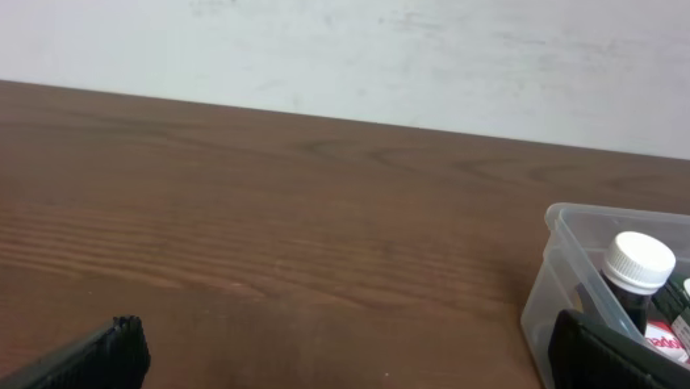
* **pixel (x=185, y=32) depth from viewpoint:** 55 centimetres.
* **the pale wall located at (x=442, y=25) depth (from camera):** 54 centimetres.
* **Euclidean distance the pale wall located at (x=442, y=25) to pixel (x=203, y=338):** 45 centimetres.
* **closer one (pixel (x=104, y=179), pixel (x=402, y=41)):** Pixel (x=104, y=179).
